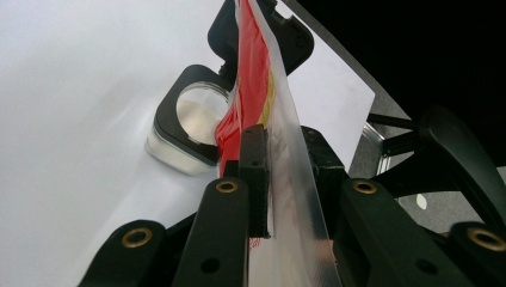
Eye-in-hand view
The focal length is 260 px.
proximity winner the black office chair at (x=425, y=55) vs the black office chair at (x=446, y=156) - The black office chair at (x=446, y=156)
